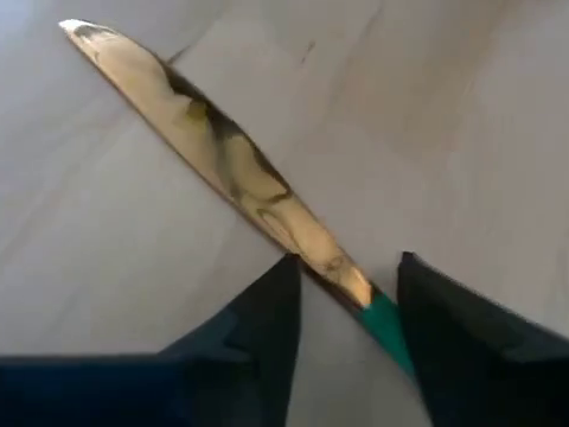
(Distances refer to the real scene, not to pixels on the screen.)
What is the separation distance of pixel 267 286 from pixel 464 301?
0.136 ft

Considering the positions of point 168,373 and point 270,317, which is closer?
point 168,373

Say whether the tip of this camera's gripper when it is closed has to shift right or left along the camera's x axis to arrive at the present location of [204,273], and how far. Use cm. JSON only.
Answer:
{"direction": "left", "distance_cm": 3.8}

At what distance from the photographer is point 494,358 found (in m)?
0.059

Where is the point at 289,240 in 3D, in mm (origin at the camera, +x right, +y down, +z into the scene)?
(2, 7, 102)

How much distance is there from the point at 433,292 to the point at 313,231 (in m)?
0.034

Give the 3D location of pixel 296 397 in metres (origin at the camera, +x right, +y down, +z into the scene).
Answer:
(0.003, 0.046, 0.095)

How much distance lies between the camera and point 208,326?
68 mm

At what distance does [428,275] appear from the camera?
0.090m

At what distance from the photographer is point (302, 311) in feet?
0.324

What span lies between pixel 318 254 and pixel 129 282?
0.048m

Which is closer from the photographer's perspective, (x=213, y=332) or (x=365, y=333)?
(x=213, y=332)

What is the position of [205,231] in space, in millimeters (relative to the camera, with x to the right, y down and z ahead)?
(-21, 5, 103)

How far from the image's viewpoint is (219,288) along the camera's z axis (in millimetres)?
100

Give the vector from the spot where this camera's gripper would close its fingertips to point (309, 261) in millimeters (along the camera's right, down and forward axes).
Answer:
(-11, -6, -8)

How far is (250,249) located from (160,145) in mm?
39

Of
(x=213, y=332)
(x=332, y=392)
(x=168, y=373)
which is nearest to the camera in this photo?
(x=168, y=373)

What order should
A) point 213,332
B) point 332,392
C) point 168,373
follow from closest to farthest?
1. point 168,373
2. point 213,332
3. point 332,392

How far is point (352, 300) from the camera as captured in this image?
9.9 cm

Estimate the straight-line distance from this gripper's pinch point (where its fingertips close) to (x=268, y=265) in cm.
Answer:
2.3

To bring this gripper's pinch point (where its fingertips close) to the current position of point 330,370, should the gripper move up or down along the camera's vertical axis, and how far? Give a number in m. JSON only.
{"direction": "down", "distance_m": 0.021}

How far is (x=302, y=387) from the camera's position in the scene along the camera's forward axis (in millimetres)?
95

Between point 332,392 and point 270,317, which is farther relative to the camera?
point 332,392

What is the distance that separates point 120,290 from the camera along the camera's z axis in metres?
0.099

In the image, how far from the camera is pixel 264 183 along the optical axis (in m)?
0.105

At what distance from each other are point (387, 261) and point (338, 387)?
0.034 meters
